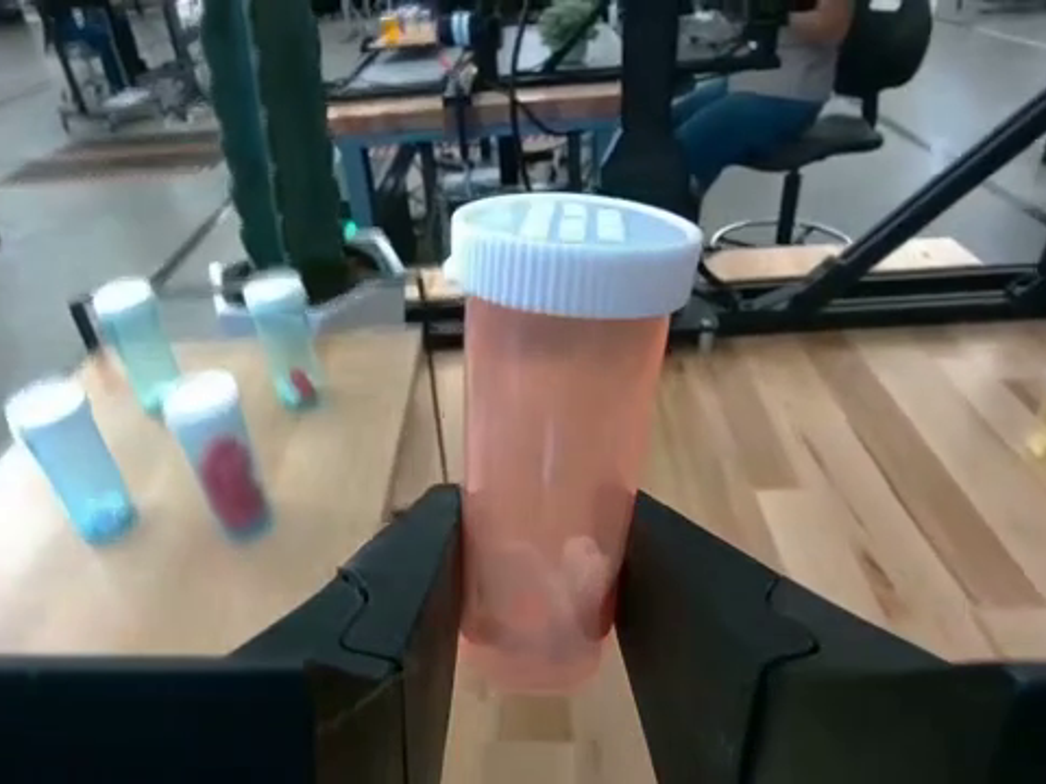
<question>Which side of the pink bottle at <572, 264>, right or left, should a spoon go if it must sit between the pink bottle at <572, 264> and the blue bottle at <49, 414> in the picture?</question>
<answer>Left.</answer>
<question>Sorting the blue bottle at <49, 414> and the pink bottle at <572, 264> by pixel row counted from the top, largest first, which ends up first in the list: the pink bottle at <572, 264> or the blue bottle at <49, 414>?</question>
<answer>The blue bottle.</answer>
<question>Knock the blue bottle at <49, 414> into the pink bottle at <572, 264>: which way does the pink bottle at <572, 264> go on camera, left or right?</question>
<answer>Right.</answer>
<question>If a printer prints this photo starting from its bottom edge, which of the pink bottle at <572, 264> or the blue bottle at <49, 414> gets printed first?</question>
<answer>The blue bottle.</answer>
